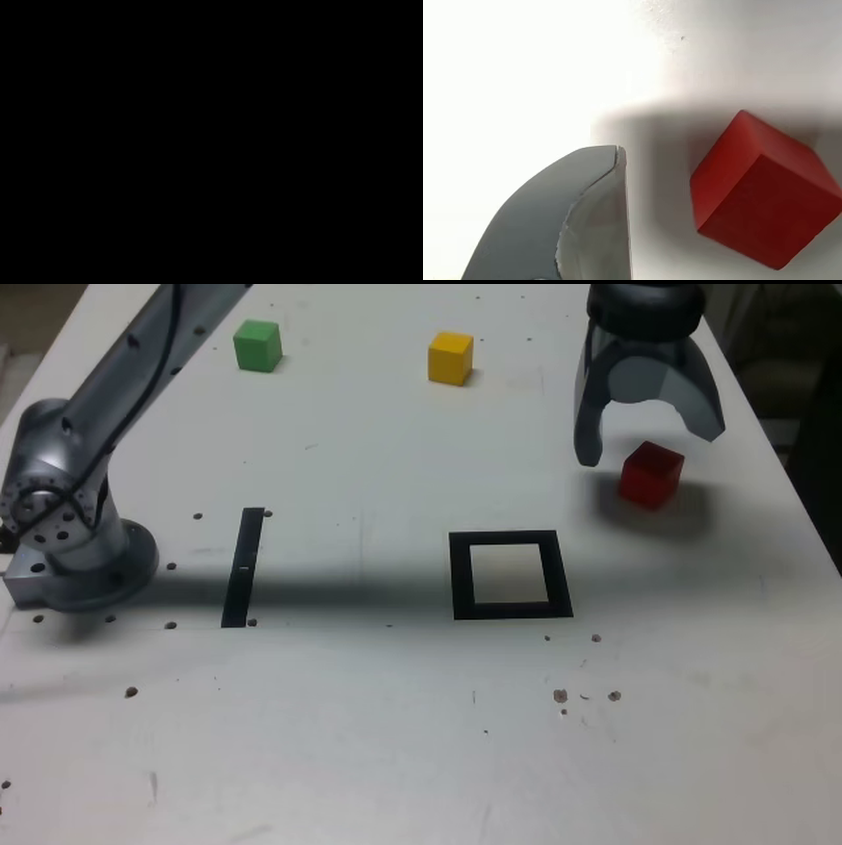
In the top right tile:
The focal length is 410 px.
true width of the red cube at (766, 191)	0.055 meters
